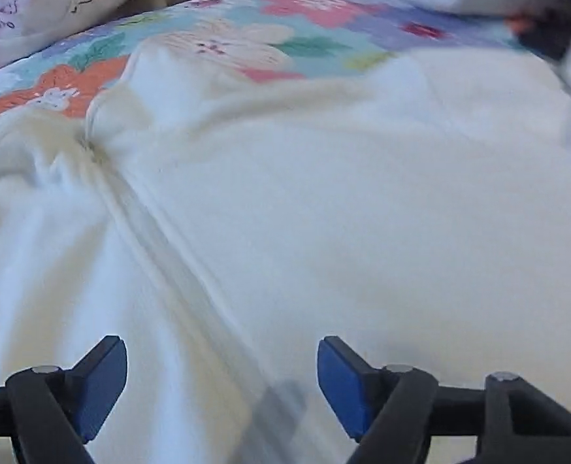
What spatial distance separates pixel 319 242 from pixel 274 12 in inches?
16.05

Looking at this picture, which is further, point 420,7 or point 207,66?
point 420,7

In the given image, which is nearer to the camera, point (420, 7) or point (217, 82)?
point (217, 82)

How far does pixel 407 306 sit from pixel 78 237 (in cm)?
17.0

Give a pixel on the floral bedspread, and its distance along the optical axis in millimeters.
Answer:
(308, 19), 518 millimeters

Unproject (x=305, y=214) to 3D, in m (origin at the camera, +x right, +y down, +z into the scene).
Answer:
(0.010, -0.009, 0.247)

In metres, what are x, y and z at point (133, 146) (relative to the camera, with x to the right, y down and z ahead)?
(-0.096, -0.056, 0.299)

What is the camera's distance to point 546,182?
0.825 ft

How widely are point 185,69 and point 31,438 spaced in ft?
0.990

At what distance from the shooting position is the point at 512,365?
178 mm

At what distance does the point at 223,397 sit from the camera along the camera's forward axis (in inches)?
6.98

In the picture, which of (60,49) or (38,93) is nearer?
(38,93)

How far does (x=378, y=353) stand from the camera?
188 millimetres

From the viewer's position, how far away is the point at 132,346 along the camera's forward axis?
0.638ft

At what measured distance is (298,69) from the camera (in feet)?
1.366

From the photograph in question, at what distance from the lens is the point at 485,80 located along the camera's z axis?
0.320 meters

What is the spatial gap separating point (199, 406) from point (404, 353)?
0.082 meters

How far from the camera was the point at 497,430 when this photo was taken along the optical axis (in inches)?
2.90
